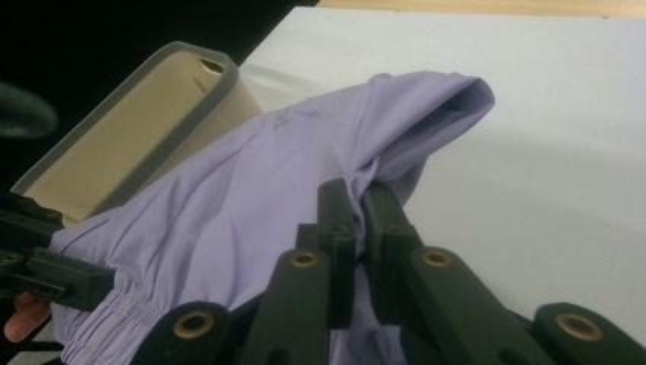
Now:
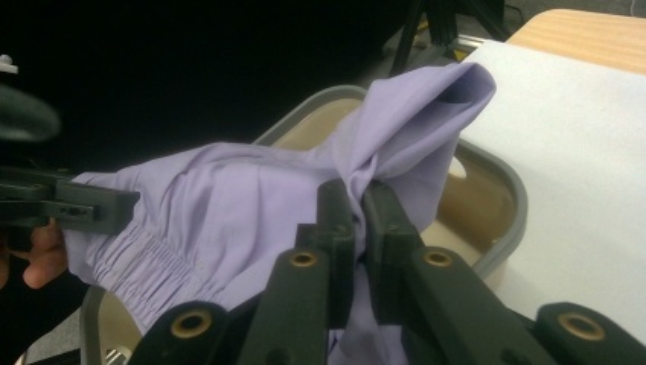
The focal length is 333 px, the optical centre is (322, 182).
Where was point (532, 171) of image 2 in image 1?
[299, 76]
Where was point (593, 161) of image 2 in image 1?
[328, 63]
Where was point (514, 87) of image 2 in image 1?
[302, 32]
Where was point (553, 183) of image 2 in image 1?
[307, 80]
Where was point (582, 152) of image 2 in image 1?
[325, 59]
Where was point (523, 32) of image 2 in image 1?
out of view
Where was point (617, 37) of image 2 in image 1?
out of view
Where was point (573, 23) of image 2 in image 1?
out of view
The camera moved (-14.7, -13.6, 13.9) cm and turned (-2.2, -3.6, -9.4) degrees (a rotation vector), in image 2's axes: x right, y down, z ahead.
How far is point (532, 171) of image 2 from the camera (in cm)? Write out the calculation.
Match in image 1: (299, 76)
Lens distortion: small
Corrected for the turn = (299, 76) rotated by (2.2, 3.6, 9.4) degrees = (339, 61)
Shift in x = 339 − 532 = -193 px
Pixels from centre = 339 − 322 = 17 px
Depth = (focal length × move right − pixels from centre × move ahead) / shift = (333 × (-14.7) − 17 × 13.9) / (-193) = (-4895.1 − 236.3) / (-193) = -5131.4 / (-193) = 26.6 cm
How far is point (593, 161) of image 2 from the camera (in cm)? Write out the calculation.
Match in image 1: (328, 63)
Lens distortion: small
Corrected for the turn = (328, 63) rotated by (2.2, 3.6, 9.4) degrees = (370, 52)
Shift in x = 370 − 593 = -223 px
Pixels from centre = 370 − 322 = 48 px
Depth = (focal length × move right − pixels from centre × move ahead) / shift = (333 × (-14.7) − 48 × 13.9) / (-223) = (-4895.1 − 667.2) / (-223) = -5562.3 / (-223) = 24.9 cm
